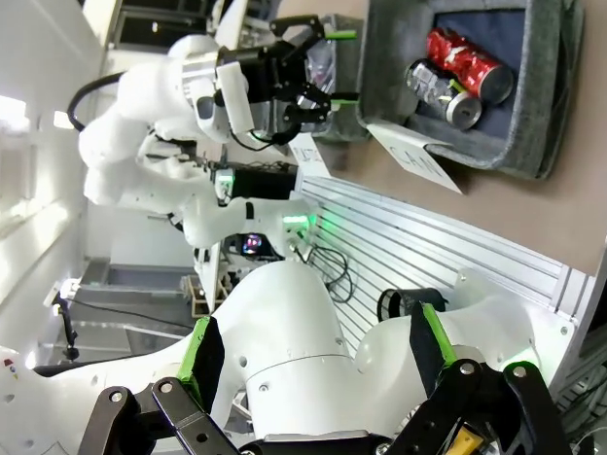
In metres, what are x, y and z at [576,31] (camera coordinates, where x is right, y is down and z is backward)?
(0.271, -0.198, -0.236)

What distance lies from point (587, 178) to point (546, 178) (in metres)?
0.049

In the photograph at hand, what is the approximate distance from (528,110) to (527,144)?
1.23 inches

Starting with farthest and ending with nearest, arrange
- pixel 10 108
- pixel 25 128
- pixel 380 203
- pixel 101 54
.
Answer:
pixel 101 54 > pixel 25 128 > pixel 10 108 > pixel 380 203

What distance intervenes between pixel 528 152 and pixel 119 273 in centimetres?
636.3

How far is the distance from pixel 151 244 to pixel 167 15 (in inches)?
159.36

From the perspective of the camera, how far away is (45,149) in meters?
3.113

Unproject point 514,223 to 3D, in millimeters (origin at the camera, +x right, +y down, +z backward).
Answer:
(230, -6, -341)

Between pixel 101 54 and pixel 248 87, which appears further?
pixel 101 54

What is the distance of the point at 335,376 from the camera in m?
0.289

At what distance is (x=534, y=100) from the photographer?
25.2 centimetres

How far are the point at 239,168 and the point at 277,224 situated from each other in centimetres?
113.5

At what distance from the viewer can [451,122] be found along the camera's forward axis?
393 millimetres

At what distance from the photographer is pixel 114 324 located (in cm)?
418.9

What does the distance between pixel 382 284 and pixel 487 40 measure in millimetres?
565

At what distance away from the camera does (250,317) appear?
33.0 centimetres

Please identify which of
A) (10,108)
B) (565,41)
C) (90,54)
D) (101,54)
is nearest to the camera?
(565,41)

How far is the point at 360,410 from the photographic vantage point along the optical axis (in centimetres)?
27.3

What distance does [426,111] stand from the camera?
0.471 metres

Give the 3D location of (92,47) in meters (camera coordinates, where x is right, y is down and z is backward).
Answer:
(-3.071, -2.665, -4.069)

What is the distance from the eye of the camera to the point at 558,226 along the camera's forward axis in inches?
11.32

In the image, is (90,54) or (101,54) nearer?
(90,54)

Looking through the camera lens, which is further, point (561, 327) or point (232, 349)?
point (561, 327)
